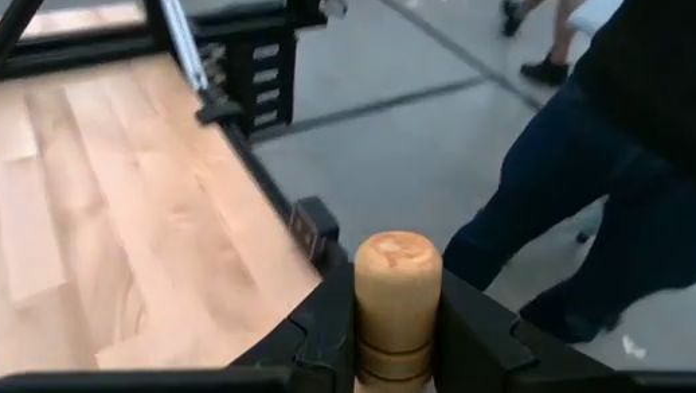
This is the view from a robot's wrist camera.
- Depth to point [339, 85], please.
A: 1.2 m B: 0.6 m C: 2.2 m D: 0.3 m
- C: 2.2 m
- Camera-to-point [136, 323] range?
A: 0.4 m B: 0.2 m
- A: 0.4 m
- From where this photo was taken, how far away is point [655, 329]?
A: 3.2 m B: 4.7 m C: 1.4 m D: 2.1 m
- C: 1.4 m
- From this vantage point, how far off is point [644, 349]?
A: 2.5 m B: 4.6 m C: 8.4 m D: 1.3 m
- D: 1.3 m
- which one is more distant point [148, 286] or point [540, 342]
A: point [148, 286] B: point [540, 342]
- A: point [148, 286]
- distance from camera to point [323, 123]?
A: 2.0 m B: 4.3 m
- A: 2.0 m
